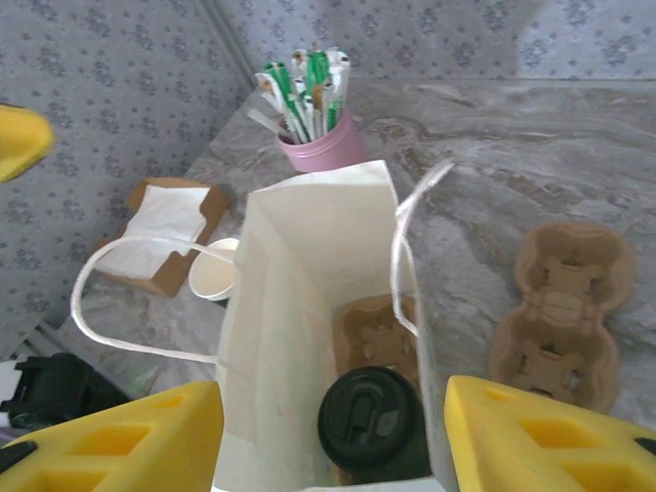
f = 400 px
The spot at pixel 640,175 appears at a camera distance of 50.2 centimeters.
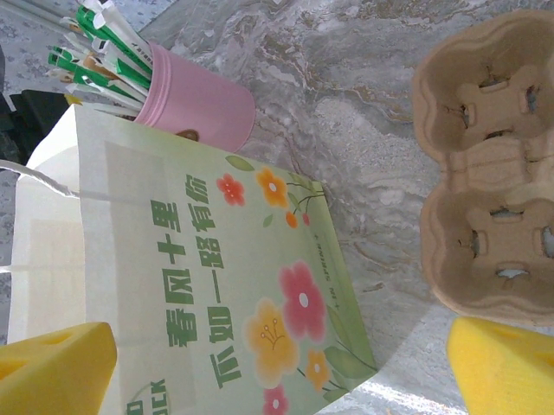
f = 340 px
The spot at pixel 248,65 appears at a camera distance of 50.3 centimeters.
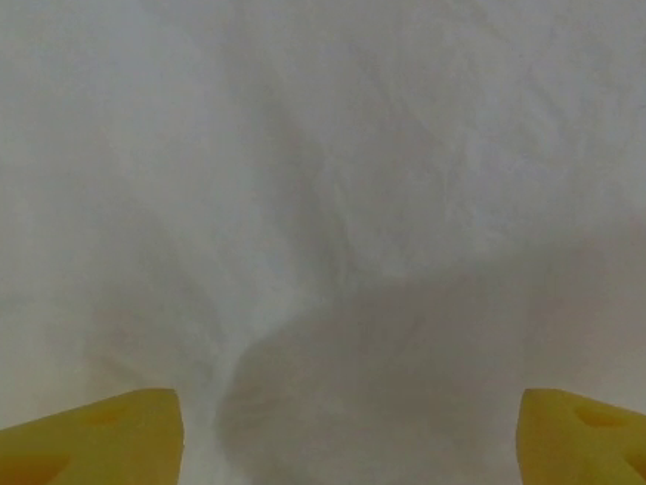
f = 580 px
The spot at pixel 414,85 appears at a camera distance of 8.7 centimeters.
